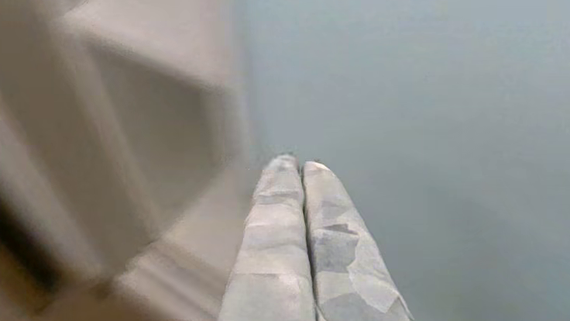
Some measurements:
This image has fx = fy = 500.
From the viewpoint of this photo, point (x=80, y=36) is 0.615 meters away.
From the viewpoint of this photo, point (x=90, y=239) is 0.782 meters away.
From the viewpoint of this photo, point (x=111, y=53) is 0.667 meters away.
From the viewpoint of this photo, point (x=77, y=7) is 0.565 meters away.
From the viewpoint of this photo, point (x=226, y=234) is 0.907 meters away.
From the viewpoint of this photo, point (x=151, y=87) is 0.752 meters away.
